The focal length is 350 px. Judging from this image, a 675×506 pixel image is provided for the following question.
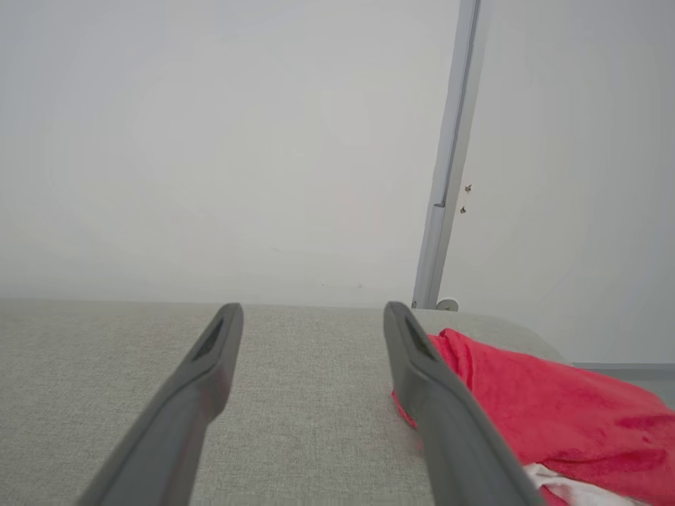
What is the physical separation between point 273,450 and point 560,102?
0.642m

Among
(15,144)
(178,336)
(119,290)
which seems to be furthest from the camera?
(119,290)

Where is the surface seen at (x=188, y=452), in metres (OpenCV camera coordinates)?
(-0.031, 0.041, 0.068)

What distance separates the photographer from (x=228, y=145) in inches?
20.34

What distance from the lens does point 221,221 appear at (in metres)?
0.563

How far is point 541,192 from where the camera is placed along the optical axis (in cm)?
62.6

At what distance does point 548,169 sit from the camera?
0.612 meters

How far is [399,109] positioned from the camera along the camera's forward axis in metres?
0.525

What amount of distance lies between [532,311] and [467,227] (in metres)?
0.238

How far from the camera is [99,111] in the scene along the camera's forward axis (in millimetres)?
474

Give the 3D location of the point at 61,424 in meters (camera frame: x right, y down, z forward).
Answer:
(-0.210, 0.132, 0.239)

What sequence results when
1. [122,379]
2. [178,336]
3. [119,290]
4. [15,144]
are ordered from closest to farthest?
1. [122,379]
2. [178,336]
3. [15,144]
4. [119,290]

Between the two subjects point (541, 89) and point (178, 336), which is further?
point (541, 89)

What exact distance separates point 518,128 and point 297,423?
55.9 cm

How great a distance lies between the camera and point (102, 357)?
31.0 centimetres

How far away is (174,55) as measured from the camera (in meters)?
0.459

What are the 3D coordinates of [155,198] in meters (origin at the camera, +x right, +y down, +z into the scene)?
(-0.296, -0.088, 0.535)

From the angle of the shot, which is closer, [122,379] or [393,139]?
[122,379]

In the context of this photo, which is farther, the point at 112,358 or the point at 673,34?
the point at 673,34

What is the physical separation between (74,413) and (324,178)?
43.2 centimetres

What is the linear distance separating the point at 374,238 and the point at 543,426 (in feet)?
1.274

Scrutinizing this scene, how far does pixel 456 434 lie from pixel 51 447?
0.971 ft

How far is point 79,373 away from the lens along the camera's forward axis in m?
0.288
